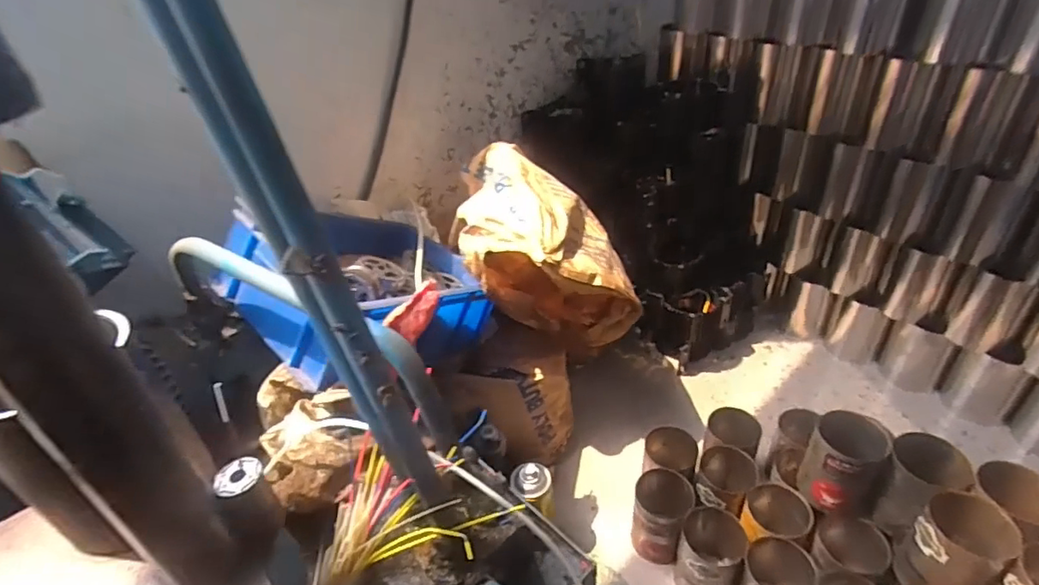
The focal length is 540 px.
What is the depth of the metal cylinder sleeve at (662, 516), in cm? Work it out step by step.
Endpoints: (661, 468), (661, 564)
Real size ≈ 15.9 cm
Size in pixels = 564 − 468 = 96 px
Depth = focal length × real size ÷ size in pixels = 540 × 15.9 ÷ 96 = 89.4 cm
